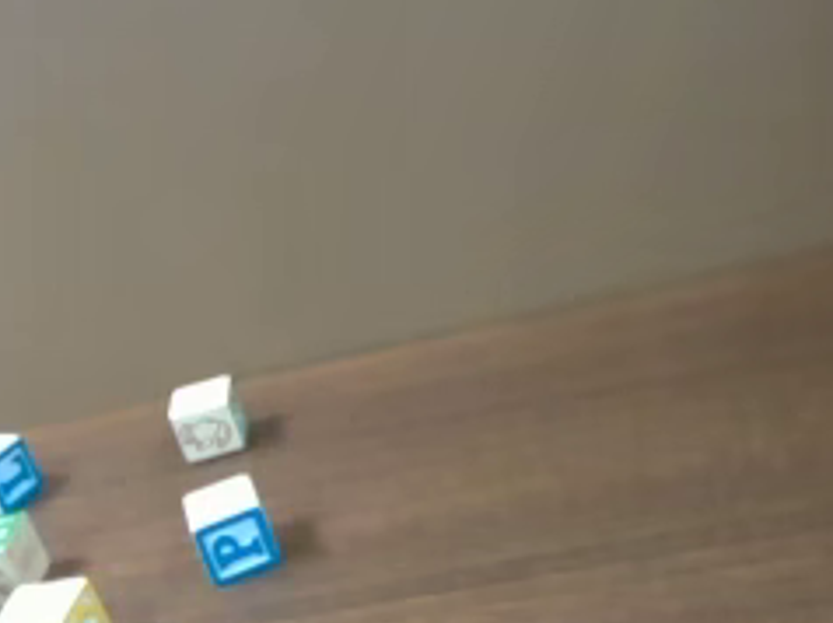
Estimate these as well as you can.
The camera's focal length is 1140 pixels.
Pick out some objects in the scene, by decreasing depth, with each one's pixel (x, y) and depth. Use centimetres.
- white letter cube: [204, 418], 56.0 cm
- white letter cube: [229, 526], 46.2 cm

